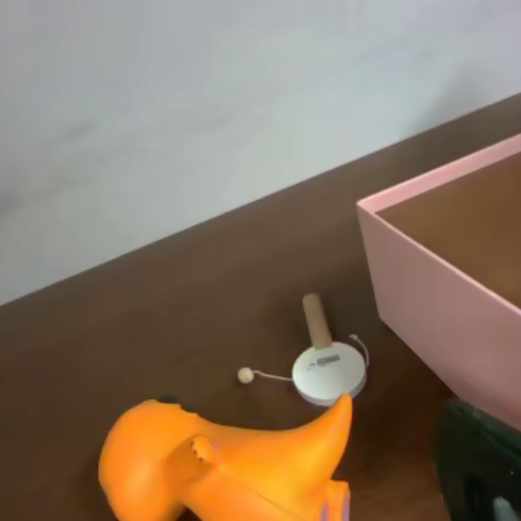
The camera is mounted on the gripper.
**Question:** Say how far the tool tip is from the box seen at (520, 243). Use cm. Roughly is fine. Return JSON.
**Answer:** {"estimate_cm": 35}

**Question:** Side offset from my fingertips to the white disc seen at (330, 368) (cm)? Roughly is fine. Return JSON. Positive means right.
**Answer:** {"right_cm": 8}

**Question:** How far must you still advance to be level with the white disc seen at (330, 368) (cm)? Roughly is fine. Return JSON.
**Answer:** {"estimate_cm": 19}

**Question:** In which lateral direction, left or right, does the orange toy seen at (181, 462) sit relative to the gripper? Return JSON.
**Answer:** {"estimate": "left"}

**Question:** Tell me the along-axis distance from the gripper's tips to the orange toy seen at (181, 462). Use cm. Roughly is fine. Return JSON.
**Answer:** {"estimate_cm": 10}

